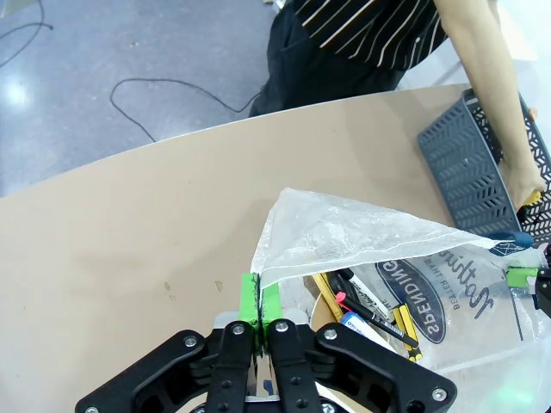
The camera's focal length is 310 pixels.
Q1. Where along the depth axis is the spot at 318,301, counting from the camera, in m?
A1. 0.350 m

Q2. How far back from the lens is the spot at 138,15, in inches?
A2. 53.8 in

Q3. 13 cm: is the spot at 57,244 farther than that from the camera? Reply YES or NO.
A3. YES

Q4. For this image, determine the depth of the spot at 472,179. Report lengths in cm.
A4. 32.2 cm

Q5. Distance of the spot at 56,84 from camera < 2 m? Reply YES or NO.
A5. YES

